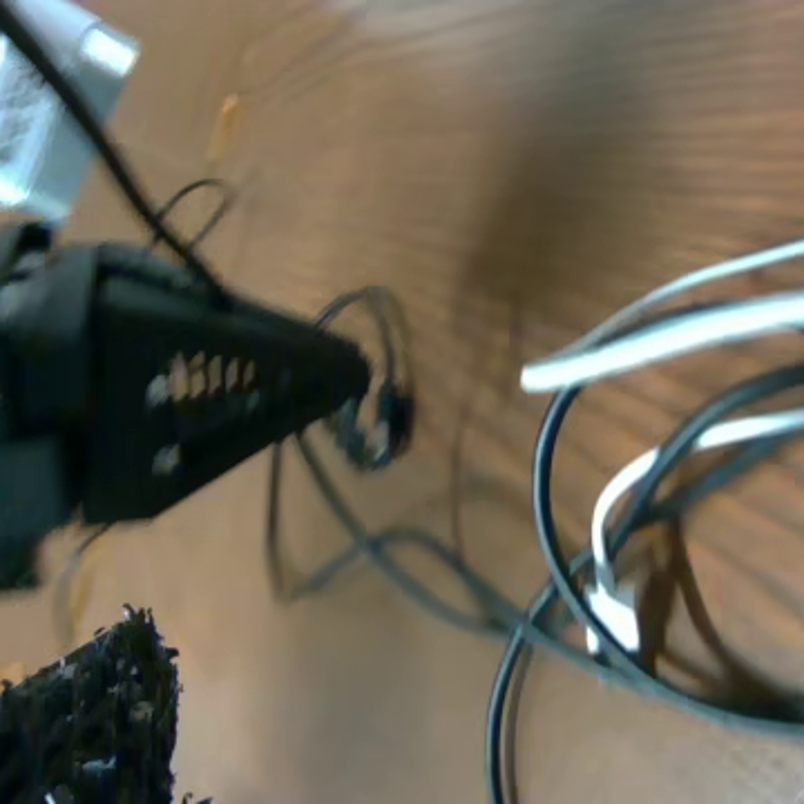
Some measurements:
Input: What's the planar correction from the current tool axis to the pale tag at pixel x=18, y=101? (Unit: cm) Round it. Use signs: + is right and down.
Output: (-10, -7)
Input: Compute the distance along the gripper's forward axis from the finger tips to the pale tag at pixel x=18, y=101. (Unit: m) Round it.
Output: 0.09
